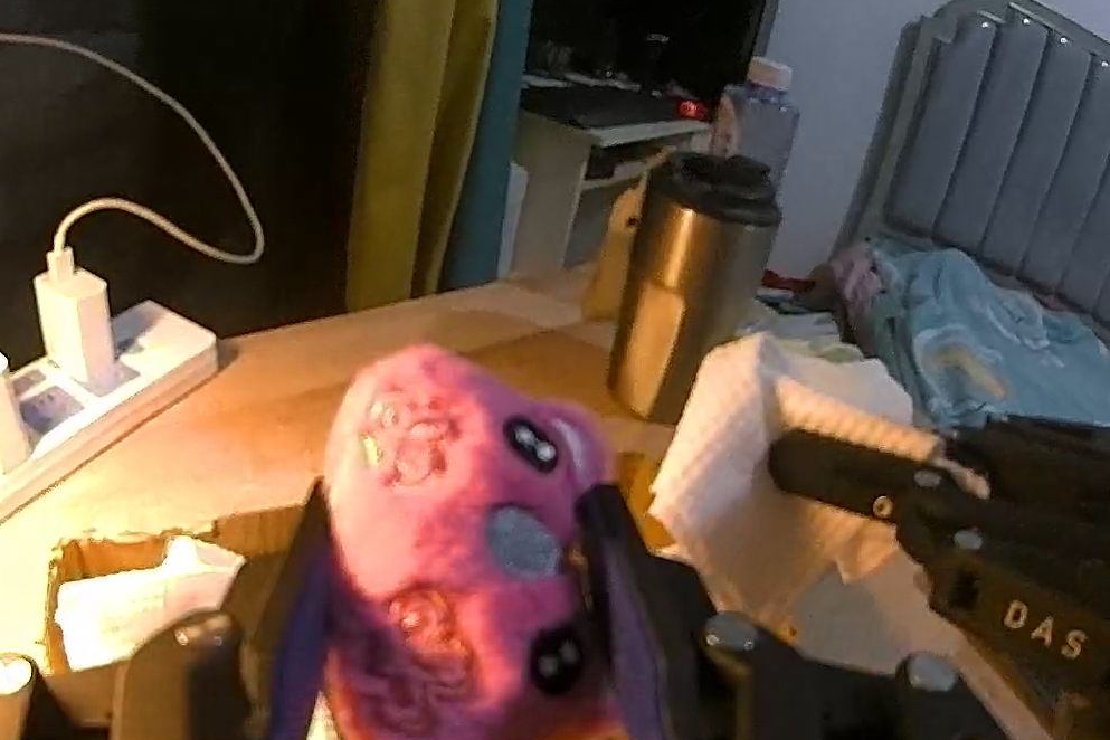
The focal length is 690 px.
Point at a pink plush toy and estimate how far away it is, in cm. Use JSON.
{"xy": [463, 661], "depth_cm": 8.9}
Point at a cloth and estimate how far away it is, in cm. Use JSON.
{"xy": [971, 348], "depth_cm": 114.9}
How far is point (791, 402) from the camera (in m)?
0.177
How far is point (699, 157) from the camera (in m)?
0.402
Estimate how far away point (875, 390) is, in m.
0.409
